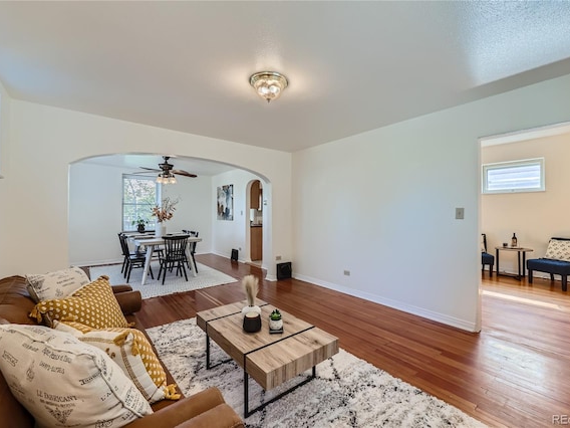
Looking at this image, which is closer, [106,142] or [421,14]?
[421,14]

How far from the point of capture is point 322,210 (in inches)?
184

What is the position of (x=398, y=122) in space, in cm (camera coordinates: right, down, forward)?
(153, -123, 345)

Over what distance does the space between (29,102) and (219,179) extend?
16.8 feet

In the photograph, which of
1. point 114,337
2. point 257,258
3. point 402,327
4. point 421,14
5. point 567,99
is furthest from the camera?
point 257,258

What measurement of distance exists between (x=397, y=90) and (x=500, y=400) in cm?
264

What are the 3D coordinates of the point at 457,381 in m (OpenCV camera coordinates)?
(1.33, 1.29, 1.97)

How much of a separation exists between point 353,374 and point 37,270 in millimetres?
3466

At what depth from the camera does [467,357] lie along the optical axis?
2295 millimetres

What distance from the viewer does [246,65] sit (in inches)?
84.1

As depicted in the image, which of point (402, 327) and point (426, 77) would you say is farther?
point (402, 327)

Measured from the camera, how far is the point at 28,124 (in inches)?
117

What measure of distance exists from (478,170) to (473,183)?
0.15m

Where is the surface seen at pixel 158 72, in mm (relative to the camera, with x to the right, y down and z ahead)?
(-1073, -1201, 2292)

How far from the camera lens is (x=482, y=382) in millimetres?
1954

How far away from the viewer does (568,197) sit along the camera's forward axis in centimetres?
442

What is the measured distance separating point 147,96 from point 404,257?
355 cm

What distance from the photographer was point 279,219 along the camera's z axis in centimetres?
517

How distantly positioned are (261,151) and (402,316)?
3491mm

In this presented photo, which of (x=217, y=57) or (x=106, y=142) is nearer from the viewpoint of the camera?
(x=217, y=57)

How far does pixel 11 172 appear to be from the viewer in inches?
114

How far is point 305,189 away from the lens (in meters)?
5.03

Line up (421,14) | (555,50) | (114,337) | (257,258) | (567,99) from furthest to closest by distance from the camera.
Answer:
(257,258) → (567,99) → (555,50) → (421,14) → (114,337)
